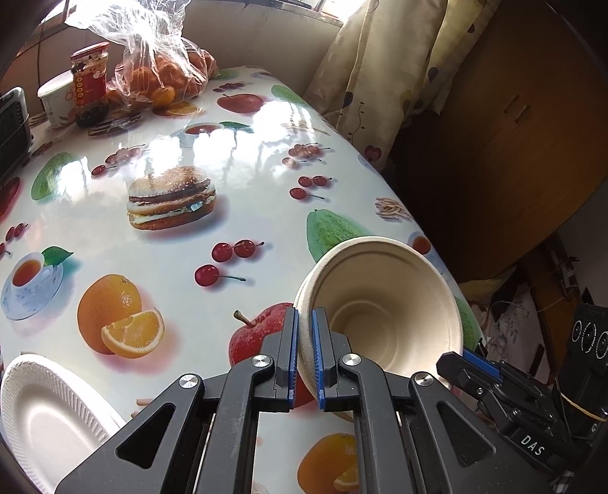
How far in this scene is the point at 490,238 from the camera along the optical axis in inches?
26.20

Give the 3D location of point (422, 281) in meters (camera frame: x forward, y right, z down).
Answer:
(0.170, 0.096, 0.021)

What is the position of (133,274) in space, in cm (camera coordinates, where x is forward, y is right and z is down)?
(15.4, -13.7, 1.5)

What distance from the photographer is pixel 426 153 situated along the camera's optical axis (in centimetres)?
78.5

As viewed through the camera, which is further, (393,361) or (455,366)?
(393,361)

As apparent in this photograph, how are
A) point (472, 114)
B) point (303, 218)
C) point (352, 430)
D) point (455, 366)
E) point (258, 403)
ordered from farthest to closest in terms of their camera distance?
point (472, 114) → point (303, 218) → point (352, 430) → point (455, 366) → point (258, 403)

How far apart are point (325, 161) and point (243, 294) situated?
0.219 meters

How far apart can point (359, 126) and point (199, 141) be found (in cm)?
38.0

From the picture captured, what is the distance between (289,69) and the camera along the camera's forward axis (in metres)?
0.534

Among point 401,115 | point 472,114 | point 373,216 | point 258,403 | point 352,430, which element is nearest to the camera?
point 258,403

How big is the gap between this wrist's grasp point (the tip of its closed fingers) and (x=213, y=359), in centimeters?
7.8

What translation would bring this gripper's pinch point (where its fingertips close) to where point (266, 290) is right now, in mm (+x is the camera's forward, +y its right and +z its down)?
(61, -30, -6)

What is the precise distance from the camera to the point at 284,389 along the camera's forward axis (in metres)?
0.072

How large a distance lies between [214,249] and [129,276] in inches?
3.12

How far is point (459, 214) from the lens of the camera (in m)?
0.748

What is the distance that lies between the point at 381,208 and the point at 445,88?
2.604 ft

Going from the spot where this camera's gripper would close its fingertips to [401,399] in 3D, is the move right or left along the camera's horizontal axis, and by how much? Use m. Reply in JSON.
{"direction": "right", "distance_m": 0.035}

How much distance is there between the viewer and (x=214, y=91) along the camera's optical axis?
34.2 centimetres

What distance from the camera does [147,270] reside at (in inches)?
6.30

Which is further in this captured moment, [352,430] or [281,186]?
[281,186]

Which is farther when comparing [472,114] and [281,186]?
[472,114]

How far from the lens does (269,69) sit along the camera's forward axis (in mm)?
509

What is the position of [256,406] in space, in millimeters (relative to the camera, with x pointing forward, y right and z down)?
(68, -16, 52)

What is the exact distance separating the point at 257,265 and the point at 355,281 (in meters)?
0.084

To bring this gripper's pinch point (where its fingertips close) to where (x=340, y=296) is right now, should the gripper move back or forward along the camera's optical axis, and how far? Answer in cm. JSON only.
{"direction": "forward", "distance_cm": 3.9}

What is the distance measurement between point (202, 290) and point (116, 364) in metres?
0.095

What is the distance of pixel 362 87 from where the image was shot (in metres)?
0.415
